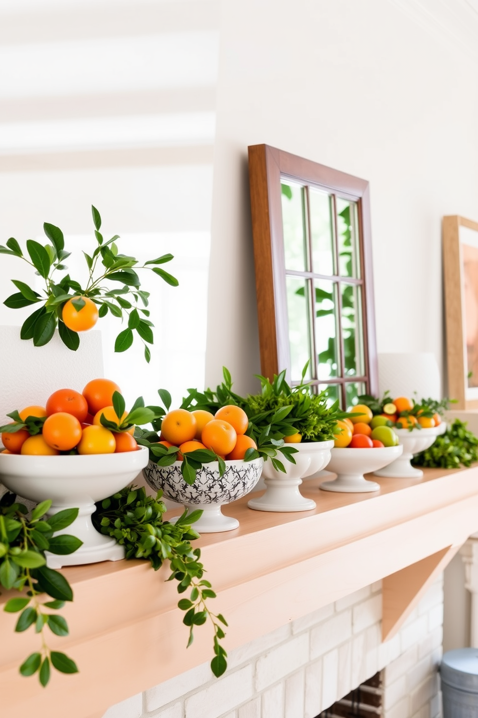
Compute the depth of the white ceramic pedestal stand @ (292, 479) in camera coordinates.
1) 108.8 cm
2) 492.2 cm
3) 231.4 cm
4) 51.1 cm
3

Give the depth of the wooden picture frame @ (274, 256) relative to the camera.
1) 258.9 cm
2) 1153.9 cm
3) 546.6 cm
1

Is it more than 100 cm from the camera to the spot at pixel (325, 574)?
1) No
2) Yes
2

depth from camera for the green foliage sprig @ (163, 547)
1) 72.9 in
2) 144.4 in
1

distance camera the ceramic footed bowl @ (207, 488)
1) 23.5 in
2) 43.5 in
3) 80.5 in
3

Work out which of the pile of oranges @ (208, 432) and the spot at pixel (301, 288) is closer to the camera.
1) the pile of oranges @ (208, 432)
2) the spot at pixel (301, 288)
1

